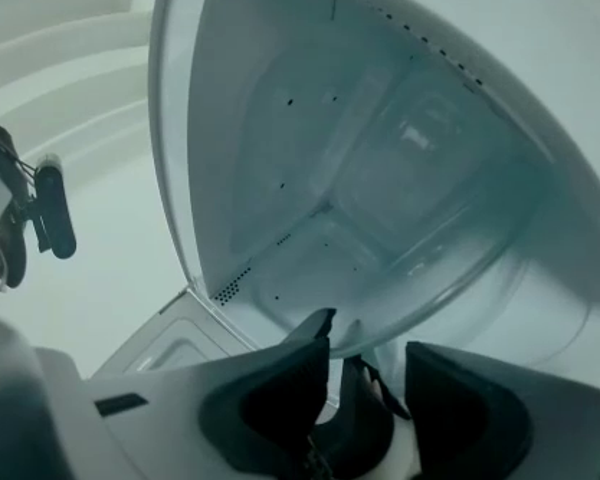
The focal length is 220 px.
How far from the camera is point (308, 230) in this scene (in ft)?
1.139

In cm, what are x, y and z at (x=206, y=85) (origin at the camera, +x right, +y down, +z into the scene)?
(-3.7, -5.4, 7.0)

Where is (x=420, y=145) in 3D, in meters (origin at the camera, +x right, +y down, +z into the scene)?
(0.152, -0.126, 0.238)

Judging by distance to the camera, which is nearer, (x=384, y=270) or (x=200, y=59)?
(x=200, y=59)

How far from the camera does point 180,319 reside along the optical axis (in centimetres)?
23.4

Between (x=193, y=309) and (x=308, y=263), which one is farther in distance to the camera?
(x=308, y=263)

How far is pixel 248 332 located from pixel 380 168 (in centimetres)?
27.8

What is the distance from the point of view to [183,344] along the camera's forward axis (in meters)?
0.227

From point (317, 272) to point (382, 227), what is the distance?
5.33 inches

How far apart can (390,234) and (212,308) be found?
0.947 ft

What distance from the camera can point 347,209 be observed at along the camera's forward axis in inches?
14.74

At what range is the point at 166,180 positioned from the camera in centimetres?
12.5

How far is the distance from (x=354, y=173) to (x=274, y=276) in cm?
19.5

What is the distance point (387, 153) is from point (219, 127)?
0.249 meters

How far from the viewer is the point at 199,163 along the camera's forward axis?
0.100 metres

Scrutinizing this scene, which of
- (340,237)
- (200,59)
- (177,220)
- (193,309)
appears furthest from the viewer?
(340,237)

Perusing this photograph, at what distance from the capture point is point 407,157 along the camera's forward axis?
0.257 m

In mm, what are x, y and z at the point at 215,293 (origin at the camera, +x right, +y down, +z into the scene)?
(-98, 60, 250)

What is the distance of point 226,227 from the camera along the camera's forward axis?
6.85 inches

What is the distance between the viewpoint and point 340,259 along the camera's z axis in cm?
35.3

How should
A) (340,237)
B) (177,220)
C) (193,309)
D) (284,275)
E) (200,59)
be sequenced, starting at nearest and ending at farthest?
1. (200,59)
2. (177,220)
3. (193,309)
4. (284,275)
5. (340,237)

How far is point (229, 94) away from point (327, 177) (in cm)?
23.9

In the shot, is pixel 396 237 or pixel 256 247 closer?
pixel 256 247
